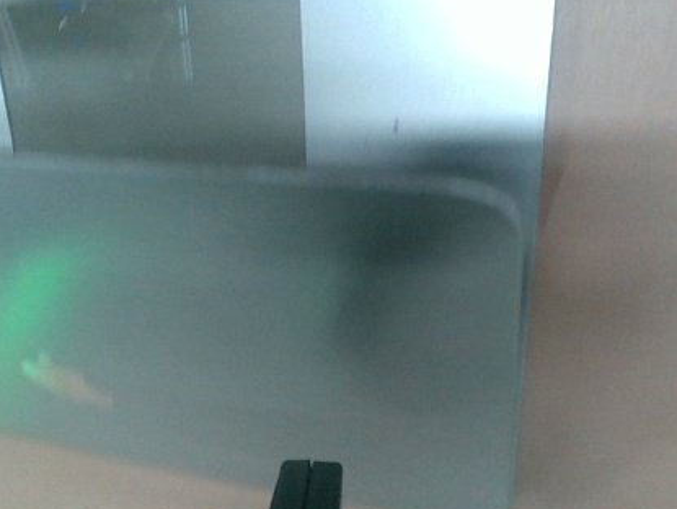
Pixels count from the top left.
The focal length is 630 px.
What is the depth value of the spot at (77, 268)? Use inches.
Close to 9.8 inches.
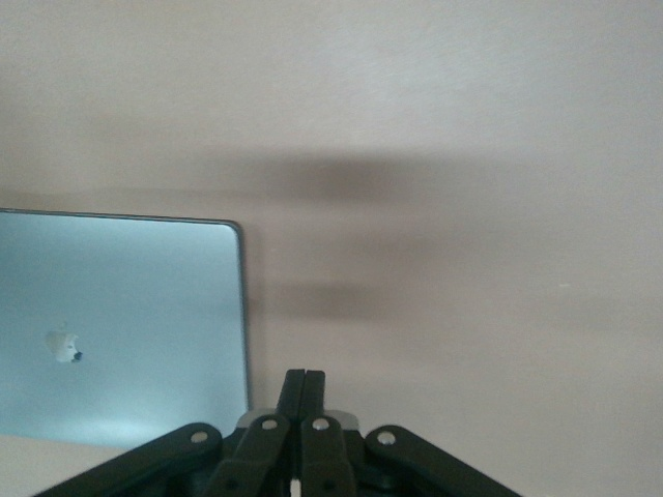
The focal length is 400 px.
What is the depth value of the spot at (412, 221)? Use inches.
Close to 10.9 inches.
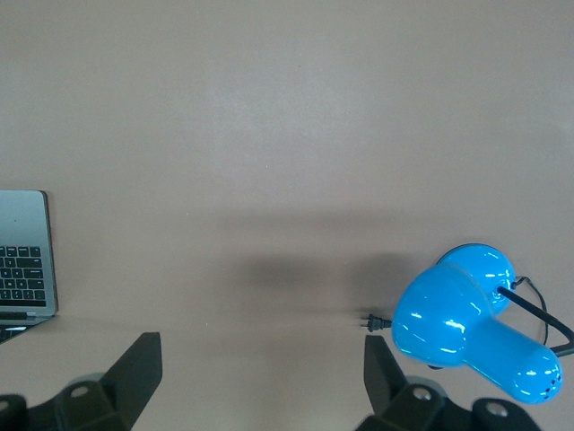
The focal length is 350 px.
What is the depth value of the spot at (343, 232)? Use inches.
Close to 22.4 inches.
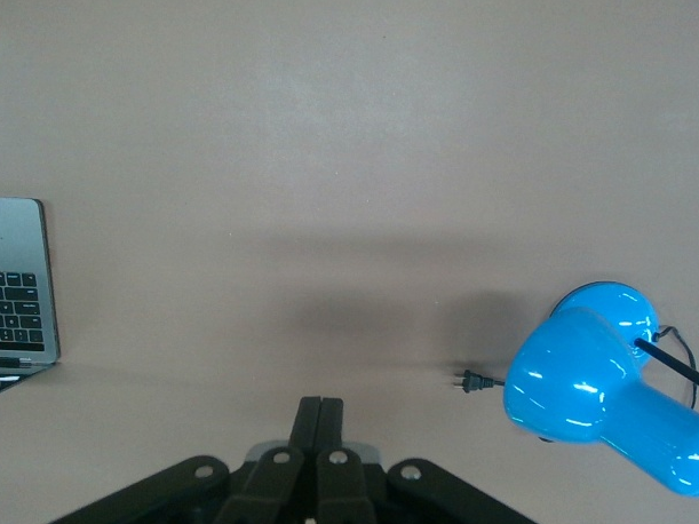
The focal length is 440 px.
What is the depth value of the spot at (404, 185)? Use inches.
Close to 20.8 inches.
